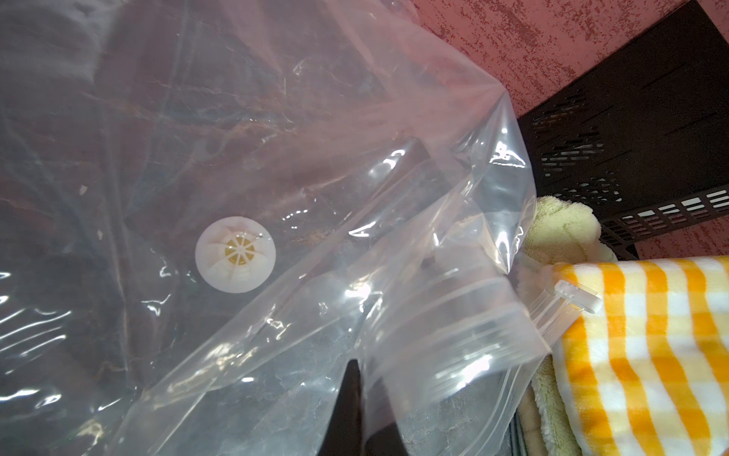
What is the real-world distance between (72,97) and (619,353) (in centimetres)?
49.9

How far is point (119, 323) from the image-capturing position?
0.492ft

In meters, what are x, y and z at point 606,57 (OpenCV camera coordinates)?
(0.416, -0.269, 0.433)

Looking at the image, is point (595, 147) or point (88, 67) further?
point (595, 147)

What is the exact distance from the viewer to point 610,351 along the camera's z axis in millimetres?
253

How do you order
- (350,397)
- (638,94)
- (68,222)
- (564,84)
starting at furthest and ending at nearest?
(564,84) → (638,94) → (68,222) → (350,397)

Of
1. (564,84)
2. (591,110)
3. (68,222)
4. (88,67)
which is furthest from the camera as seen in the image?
(564,84)

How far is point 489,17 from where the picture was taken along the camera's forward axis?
1.323 feet

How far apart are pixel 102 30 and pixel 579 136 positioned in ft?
2.05

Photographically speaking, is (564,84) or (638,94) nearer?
(638,94)

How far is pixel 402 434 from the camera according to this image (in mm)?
224

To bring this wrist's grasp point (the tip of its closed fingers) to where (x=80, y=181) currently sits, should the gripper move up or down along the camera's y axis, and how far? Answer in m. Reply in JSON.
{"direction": "up", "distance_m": 0.076}

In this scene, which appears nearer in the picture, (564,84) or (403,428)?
(403,428)

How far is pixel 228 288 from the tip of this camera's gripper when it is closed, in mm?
133

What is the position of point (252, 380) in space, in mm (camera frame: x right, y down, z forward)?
(-76, 100, 177)

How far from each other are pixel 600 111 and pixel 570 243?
0.25 meters

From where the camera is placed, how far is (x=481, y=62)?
1.521ft

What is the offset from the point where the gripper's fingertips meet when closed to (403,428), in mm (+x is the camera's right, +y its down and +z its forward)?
(36, 116, 130)

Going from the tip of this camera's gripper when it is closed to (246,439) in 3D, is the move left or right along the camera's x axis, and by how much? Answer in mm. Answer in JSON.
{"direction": "left", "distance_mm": 76}

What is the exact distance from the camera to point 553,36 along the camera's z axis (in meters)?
0.41

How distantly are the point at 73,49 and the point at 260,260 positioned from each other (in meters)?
0.19

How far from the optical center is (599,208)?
1.296ft

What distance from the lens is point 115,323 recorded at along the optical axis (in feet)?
0.49

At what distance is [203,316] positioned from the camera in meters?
0.17

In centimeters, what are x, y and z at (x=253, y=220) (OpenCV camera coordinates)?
(-8.9, -0.5, 21.0)

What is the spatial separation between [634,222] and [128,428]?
608mm

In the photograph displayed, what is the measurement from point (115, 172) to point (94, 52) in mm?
90
